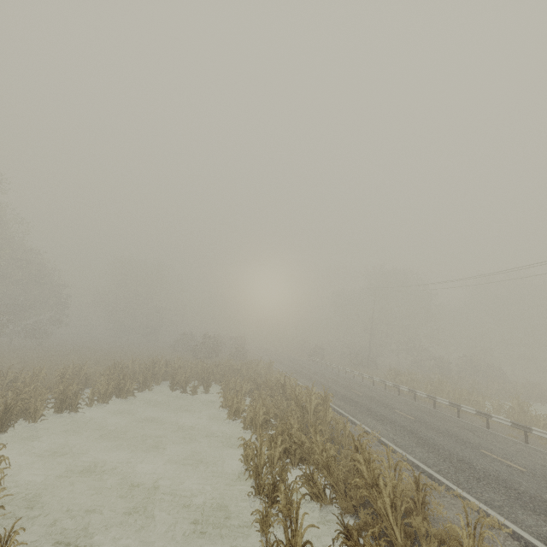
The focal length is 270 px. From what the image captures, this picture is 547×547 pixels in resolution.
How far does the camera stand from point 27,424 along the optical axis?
12711mm

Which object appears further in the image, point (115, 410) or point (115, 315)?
point (115, 315)

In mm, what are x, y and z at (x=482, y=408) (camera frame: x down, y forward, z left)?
(9233, 18641, -14243)

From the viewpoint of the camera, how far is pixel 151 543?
687 centimetres

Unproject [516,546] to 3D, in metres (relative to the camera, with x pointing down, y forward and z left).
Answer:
(6.51, 6.52, -5.80)

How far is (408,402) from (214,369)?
15.5 meters

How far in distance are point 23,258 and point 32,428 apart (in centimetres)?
2652

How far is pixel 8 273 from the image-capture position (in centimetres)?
2833

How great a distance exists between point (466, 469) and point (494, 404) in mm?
12687

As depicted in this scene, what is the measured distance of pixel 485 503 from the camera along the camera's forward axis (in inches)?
312

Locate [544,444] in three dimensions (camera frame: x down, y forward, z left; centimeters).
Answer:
(864, 1380, -1369)

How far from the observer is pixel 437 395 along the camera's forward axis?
2186 cm

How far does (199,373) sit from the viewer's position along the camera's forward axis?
22.6m

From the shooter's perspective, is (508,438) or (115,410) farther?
(115,410)

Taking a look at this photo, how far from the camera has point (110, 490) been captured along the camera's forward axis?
8.88 metres

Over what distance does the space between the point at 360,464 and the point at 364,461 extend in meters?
0.45

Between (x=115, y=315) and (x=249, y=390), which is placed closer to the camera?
(x=249, y=390)

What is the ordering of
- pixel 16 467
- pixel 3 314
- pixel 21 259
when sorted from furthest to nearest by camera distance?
pixel 21 259
pixel 3 314
pixel 16 467

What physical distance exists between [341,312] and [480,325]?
25610mm

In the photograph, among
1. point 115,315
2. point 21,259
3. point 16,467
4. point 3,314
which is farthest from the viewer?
point 115,315
